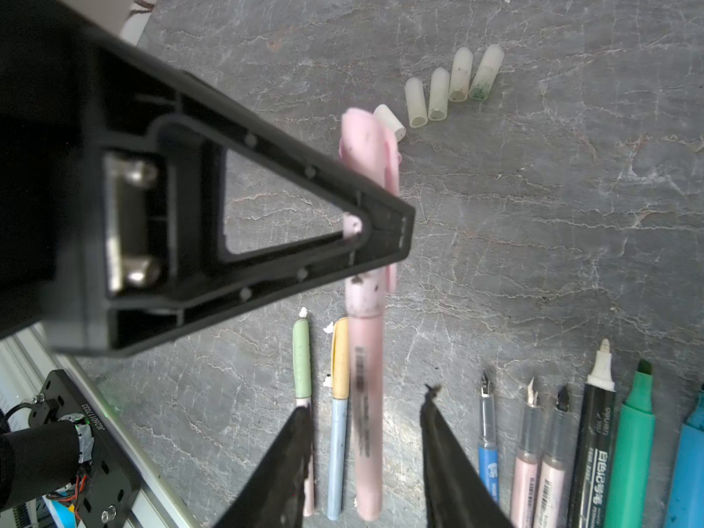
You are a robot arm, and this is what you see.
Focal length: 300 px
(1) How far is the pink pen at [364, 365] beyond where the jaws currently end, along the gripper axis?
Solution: About 0.010 meters
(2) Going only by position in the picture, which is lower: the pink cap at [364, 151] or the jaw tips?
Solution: The jaw tips
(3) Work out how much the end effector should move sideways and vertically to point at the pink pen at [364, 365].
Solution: Right by 0.002 meters, up by 0.013 meters
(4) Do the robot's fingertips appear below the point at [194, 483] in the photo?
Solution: No
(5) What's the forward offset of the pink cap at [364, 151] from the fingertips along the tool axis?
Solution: About 0.026 meters
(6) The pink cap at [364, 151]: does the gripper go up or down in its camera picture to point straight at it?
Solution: Up
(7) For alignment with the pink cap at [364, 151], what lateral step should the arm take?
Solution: Right by 0.002 meters
